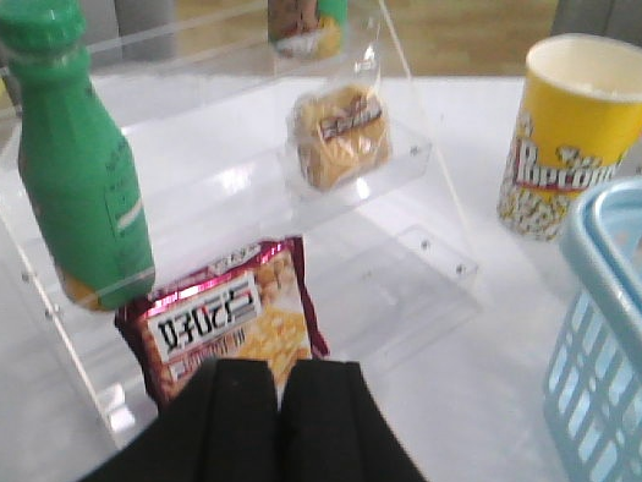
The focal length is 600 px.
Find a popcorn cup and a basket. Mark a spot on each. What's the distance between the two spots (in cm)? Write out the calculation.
Popcorn cup: pixel (592, 92), depth ~ 49.0 cm
Basket: pixel (608, 398), depth ~ 36.4 cm
Gap in the image plane ~ 22.7 cm
Depth gap = 49.0 - 36.4 = 12.6 cm
Total distance = sqrt(gap in the image plane**2 + depth gap**2) = sqrt(22.7**2 + 12.6**2) = 26.0 cm
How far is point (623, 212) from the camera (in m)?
0.388
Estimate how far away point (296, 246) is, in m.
0.439
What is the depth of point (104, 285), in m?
0.396
